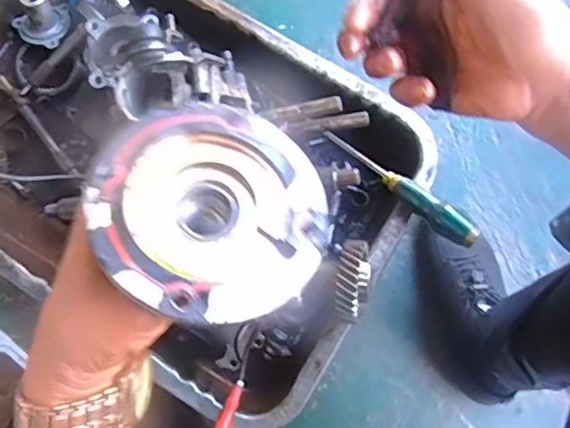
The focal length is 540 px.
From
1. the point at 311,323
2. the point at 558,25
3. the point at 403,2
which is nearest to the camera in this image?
the point at 558,25

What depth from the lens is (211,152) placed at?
0.274 metres

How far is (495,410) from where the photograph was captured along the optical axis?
754 mm

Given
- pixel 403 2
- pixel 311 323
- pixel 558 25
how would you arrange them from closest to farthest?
pixel 558 25 < pixel 403 2 < pixel 311 323

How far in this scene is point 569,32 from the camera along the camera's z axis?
292 millimetres

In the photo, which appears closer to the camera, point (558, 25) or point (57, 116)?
point (558, 25)

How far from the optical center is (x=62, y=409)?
0.840ft

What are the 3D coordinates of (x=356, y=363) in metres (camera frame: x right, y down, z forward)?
(0.091, 0.198, 0.751)

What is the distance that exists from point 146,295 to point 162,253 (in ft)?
0.086

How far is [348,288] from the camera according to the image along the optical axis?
0.575 m

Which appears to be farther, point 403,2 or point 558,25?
point 403,2

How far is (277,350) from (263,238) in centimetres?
47.1

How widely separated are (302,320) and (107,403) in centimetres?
47.8

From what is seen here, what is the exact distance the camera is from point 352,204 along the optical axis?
2.451 feet

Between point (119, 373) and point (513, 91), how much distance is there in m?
0.263

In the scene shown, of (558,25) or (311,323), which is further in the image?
(311,323)

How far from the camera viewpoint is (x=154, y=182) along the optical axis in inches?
10.36

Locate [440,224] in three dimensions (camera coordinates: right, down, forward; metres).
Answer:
(0.171, 0.010, 0.632)

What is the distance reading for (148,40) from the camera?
0.468 metres

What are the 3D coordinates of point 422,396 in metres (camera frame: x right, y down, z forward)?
(0.177, 0.240, 0.757)

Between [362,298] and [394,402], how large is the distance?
0.761ft

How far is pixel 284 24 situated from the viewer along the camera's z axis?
31.98 inches

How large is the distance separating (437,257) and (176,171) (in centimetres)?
54.4
